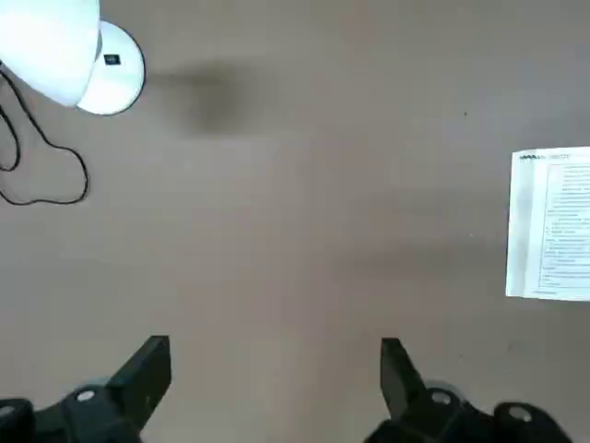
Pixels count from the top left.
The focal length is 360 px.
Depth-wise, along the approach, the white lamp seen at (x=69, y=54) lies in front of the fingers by 16.1 centimeters.
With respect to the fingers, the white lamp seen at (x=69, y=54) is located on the left.
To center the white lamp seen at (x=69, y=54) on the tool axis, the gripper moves 18.4 centimeters left and 17.5 centimeters up.
